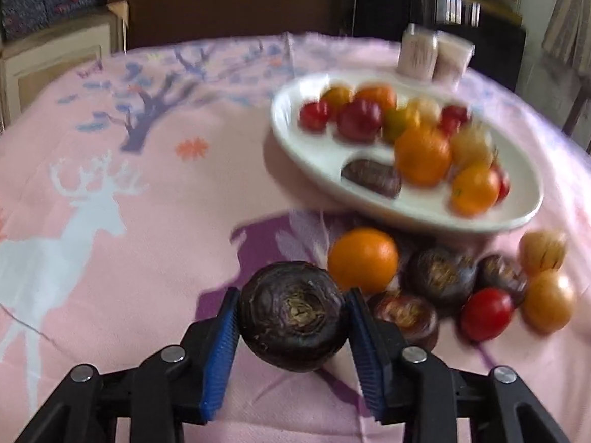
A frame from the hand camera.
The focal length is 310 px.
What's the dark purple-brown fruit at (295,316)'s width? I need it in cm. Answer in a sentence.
The width across the dark purple-brown fruit at (295,316) works out to 3.9 cm.
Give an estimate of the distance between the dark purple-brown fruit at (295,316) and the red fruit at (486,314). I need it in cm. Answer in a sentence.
A string stretched from the dark purple-brown fruit at (295,316) to the red fruit at (486,314) would measure 10.4 cm.
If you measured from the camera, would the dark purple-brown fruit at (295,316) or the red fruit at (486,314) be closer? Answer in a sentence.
In the depth comparison of the dark purple-brown fruit at (295,316) and the red fruit at (486,314), the closer one is the dark purple-brown fruit.
